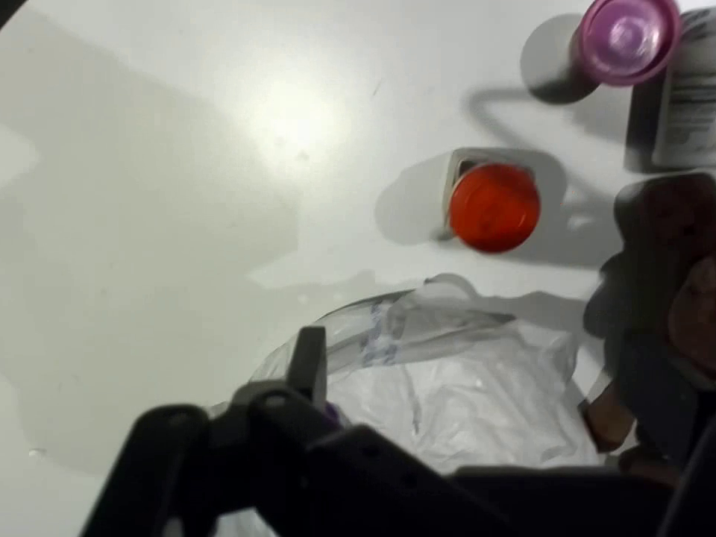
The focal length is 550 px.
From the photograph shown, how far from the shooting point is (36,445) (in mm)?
483

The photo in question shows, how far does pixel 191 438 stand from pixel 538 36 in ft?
1.071

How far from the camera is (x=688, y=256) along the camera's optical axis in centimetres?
32.5

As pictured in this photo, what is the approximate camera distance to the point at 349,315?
1.266ft

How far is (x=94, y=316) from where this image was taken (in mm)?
440

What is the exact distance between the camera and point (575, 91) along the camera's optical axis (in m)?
0.343

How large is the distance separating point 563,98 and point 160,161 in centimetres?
27.9

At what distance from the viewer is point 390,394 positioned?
401mm

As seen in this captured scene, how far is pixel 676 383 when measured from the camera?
0.421 feet

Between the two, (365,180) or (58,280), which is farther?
(58,280)

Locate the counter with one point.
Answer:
(138, 224)

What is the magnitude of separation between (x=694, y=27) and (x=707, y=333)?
0.584ft

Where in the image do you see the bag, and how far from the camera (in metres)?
[459, 406], 0.399 metres

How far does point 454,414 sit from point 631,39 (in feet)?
0.871

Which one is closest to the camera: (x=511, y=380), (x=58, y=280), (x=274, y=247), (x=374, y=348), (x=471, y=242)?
(x=471, y=242)

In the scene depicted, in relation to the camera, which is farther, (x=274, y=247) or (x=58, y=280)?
(x=58, y=280)

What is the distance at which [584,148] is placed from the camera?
0.350 metres

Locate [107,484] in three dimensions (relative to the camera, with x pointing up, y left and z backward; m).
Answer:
(-0.036, 0.041, -0.091)

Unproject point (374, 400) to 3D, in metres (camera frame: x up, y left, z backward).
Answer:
(-0.098, -0.013, -0.404)
